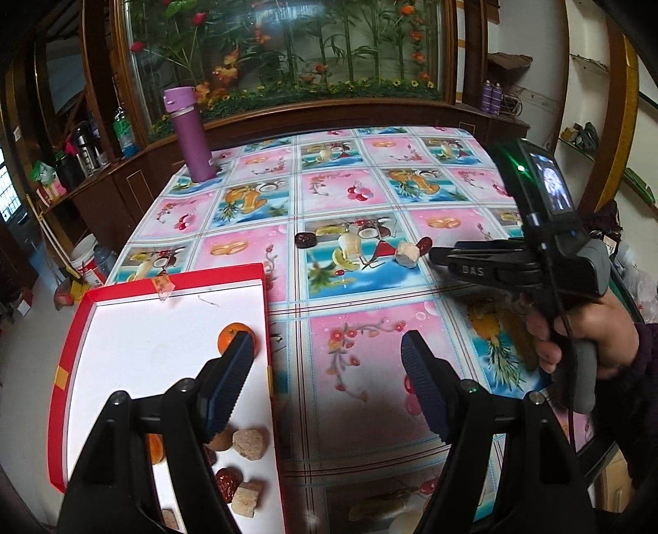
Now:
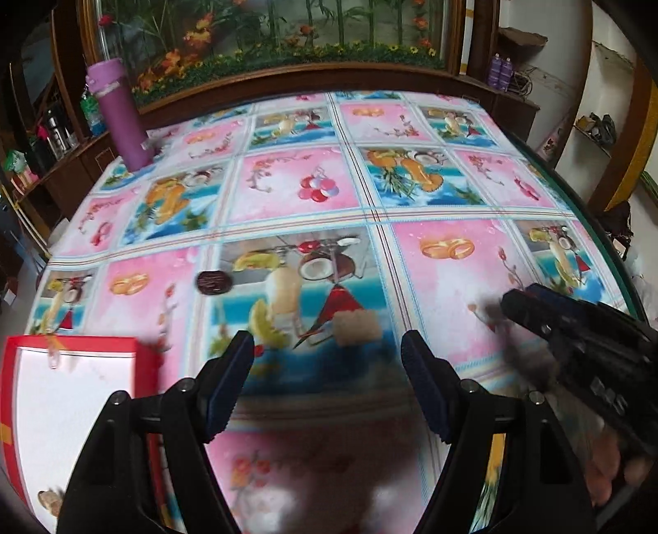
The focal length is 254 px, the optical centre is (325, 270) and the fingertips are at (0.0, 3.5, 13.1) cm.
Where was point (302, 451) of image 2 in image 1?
[375, 321]
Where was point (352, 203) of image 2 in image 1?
[383, 201]
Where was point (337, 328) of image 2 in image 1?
[385, 259]
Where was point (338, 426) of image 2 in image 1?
[394, 305]
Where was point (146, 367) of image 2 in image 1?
[265, 285]
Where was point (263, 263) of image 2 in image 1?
[335, 231]
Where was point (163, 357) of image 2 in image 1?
[272, 283]
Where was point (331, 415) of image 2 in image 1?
[389, 300]
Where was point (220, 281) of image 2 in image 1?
[312, 239]
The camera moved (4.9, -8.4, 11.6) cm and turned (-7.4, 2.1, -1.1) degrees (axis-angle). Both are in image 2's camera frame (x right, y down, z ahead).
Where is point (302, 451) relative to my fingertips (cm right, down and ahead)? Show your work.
In image 1: (375, 321)
Lens distortion: too large to triangulate
Estimated depth ≈ 11.4 cm
Right of the camera ≈ -1.3 cm
Down from the camera ≈ 10.0 cm
Offset = (right, down, depth) - fingertips = (-1.3, 10.0, 11.4) - (0.0, 3.5, 13.1) = (-1.3, 6.5, -1.7) cm
Between the fingers? no
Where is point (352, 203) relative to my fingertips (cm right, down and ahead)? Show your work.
In image 1: (383, 201)
Lens distortion: too large to triangulate
Estimated depth ≈ 22.7 cm
Right of the camera ≈ 2.4 cm
Down from the camera ≈ -6.3 cm
Offset = (right, down, depth) - fingertips = (2.4, -6.3, 22.7) - (0.0, 3.5, 13.1) = (2.4, -9.8, 9.6) cm
Between the fingers? no
